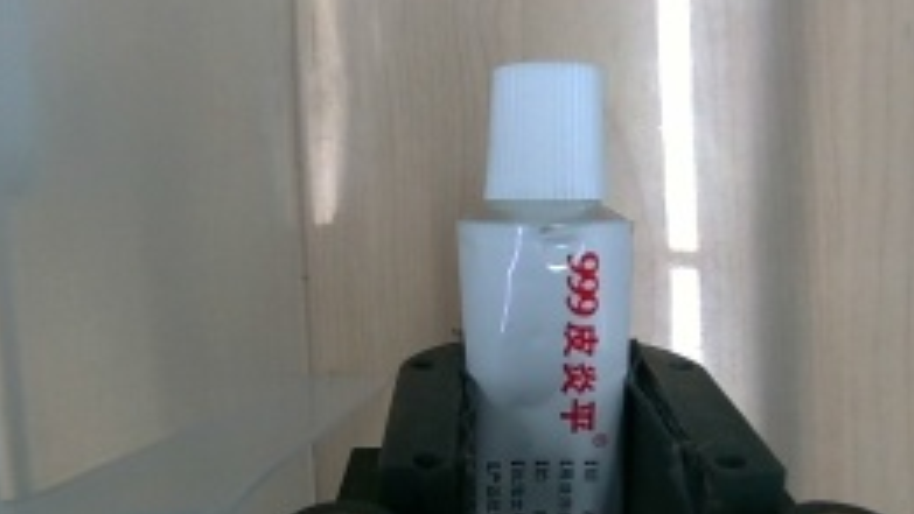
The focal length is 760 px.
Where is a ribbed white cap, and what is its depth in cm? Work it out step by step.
Location: (544, 92)
Endpoints: (544, 64), (544, 197)
Apparent size = 197 − 64 = 133 px
True size ≈ 1.6 cm
Distance from the camera = focal length × true size ÷ apparent size = 760 × 1.6 ÷ 133 = 9.1 cm
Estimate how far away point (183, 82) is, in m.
0.144
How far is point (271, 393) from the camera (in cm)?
15.0
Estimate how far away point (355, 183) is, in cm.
14.5
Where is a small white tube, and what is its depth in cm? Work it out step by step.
Location: (544, 250)
Endpoints: (476, 420), (616, 422)
Apparent size = √((616 − 476)² + (422 − 420)²) = 140 px
True size ≈ 1.7 cm
Distance from the camera = focal length × true size ÷ apparent size = 760 × 1.7 ÷ 140 = 9.2 cm
